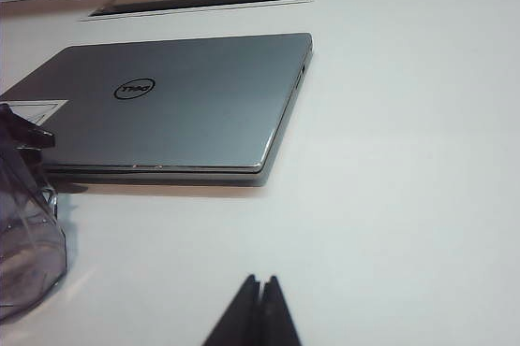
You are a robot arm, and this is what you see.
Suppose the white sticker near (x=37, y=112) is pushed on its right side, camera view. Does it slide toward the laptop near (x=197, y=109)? No.
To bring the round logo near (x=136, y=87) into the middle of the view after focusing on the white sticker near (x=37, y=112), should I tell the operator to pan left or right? Right.
